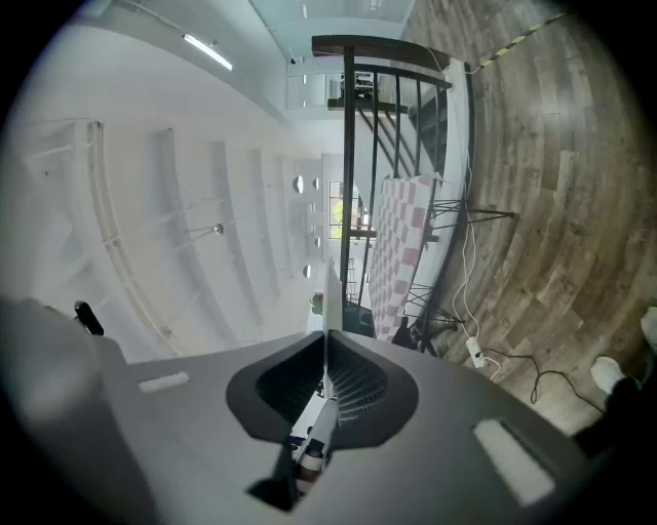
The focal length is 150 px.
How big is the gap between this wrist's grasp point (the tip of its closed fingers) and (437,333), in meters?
1.755

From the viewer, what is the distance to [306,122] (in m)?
2.975

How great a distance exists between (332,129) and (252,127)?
2.091 meters

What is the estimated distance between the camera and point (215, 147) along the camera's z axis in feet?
8.621

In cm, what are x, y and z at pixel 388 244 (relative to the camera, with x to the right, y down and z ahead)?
(37.6, -9.9, 97.0)

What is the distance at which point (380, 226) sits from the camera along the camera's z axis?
117.2 cm

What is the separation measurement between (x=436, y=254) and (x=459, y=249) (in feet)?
0.788

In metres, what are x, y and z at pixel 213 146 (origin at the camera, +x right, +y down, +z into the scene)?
(-2.675, -2.597, 2.565)

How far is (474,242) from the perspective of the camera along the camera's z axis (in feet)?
3.312

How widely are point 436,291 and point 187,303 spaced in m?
3.997

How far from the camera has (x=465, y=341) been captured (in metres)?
0.982

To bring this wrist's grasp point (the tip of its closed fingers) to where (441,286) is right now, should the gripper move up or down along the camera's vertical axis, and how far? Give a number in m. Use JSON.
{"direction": "down", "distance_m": 0.232}

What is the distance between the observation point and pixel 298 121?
2.873 m

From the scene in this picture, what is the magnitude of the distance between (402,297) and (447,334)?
0.996 m

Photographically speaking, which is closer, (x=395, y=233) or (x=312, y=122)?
(x=395, y=233)

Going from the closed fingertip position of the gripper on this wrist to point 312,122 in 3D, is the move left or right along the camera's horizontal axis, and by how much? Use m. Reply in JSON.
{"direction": "left", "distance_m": 0.423}

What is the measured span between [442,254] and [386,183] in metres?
0.910

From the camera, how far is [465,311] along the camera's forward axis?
1.063 m

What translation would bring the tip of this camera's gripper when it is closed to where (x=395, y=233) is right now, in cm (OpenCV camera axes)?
(37.3, -20.3, 72.4)

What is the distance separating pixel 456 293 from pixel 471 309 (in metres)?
0.227

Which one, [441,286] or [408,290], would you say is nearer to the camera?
[408,290]

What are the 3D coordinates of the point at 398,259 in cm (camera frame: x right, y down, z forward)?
(35.5, 0.0, 77.0)

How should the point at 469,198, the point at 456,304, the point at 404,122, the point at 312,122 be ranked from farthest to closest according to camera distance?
the point at 312,122 > the point at 404,122 > the point at 456,304 > the point at 469,198

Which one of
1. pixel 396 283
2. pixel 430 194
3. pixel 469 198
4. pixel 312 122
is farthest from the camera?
pixel 312 122

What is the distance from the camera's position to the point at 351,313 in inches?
64.72

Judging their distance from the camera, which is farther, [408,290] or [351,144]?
[351,144]

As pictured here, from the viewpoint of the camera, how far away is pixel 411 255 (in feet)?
2.281
